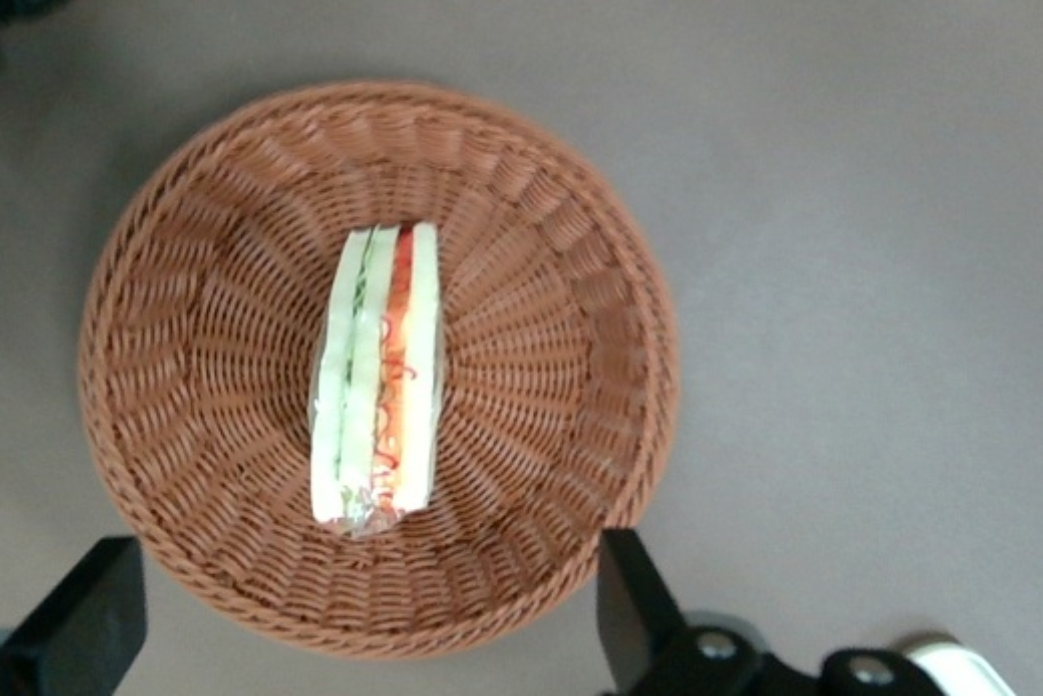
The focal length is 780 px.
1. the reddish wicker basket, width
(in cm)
29.1 cm, roughly.
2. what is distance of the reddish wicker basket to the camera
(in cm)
Somewhere near 38.7 cm.
